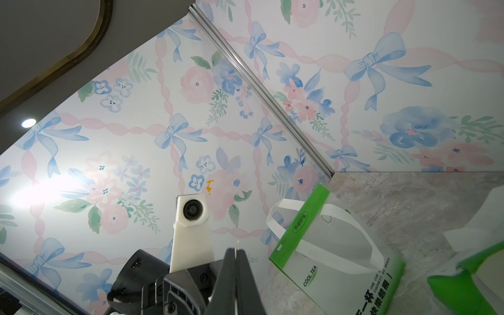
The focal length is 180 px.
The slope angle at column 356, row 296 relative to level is 80°.
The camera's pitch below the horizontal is 13°.
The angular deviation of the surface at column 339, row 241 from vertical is 31°.
